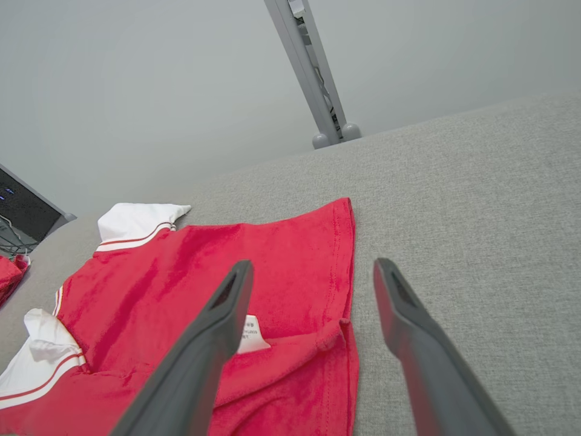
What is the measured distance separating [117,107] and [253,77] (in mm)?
349

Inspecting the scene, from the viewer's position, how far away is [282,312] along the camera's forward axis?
232 mm

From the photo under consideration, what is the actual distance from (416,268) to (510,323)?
0.222 feet

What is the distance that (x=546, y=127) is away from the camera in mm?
272

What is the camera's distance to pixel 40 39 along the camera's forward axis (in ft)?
2.13

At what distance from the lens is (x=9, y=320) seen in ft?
1.45

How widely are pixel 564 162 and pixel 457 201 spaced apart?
93 mm

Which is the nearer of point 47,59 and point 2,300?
point 2,300

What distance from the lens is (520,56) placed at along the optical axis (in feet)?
1.68

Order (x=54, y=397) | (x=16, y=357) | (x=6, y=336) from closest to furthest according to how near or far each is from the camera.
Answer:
(x=54, y=397), (x=16, y=357), (x=6, y=336)

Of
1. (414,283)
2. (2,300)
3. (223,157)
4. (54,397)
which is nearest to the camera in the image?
(414,283)

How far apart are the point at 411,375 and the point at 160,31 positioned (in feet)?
2.35

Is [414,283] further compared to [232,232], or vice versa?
[232,232]

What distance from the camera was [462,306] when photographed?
184 mm

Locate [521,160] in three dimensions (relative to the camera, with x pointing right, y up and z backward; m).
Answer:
(0.203, 0.051, -0.252)

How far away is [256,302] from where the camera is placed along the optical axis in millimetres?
248

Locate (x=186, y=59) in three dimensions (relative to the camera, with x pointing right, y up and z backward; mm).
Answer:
(-207, 315, -630)

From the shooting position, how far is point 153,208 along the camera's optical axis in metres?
0.43

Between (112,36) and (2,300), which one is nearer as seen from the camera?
(2,300)

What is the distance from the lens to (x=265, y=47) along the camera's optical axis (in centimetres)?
58.8

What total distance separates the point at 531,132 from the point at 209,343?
342mm

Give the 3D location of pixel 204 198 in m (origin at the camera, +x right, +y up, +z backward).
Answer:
(-0.124, 0.027, -0.442)

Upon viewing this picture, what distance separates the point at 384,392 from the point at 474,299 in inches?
3.32
